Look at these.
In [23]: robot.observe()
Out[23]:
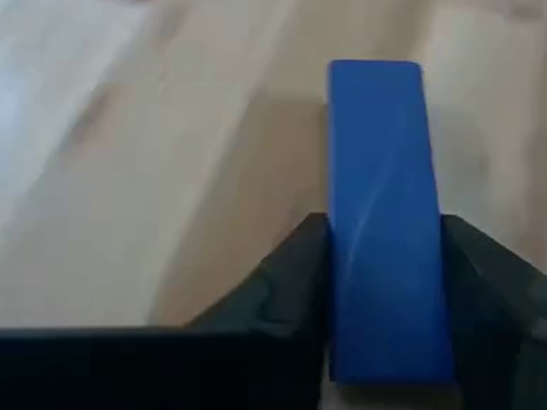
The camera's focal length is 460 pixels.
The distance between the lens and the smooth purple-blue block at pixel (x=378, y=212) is 3.8 in.
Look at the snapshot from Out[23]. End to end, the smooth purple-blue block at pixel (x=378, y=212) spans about 2.8 in.
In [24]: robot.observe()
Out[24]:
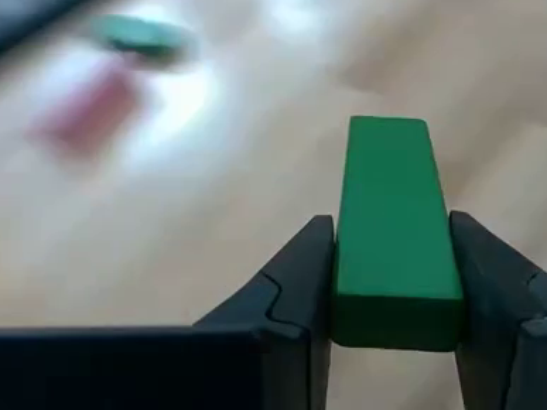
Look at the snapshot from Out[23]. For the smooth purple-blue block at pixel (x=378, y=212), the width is 0.9 in.
